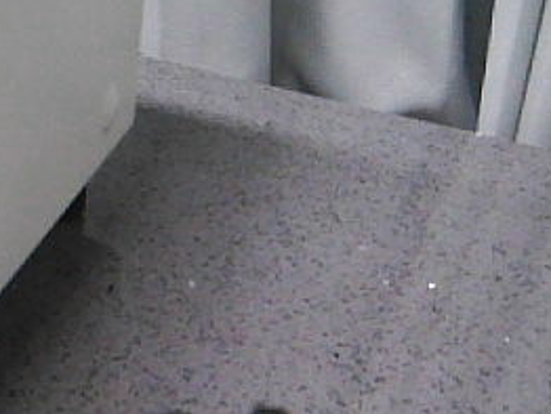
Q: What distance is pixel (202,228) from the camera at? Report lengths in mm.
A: The depth of pixel (202,228) is 422 mm.
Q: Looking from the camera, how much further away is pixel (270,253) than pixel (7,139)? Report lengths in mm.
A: The additional distance from the camera to pixel (270,253), beyond pixel (7,139), is 124 mm.
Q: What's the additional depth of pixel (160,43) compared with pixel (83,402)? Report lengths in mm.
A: The additional distance from the camera to pixel (160,43), beyond pixel (83,402), is 239 mm.
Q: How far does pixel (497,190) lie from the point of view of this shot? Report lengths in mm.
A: The estimated depth of pixel (497,190) from the camera is 483 mm.
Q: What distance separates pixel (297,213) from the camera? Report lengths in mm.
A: Seen from the camera, pixel (297,213) lies at a depth of 443 mm.
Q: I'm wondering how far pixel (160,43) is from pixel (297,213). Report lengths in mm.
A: Taking depth into account, pixel (297,213) and pixel (160,43) are 168 mm apart.
